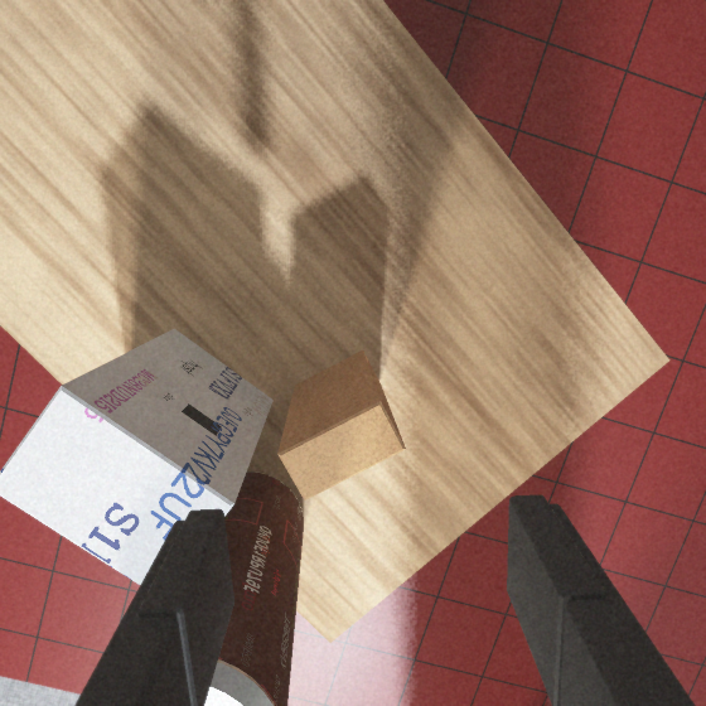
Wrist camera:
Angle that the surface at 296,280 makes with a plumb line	90°
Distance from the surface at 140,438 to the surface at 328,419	58mm
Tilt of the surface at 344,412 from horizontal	89°
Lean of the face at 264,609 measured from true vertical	0°
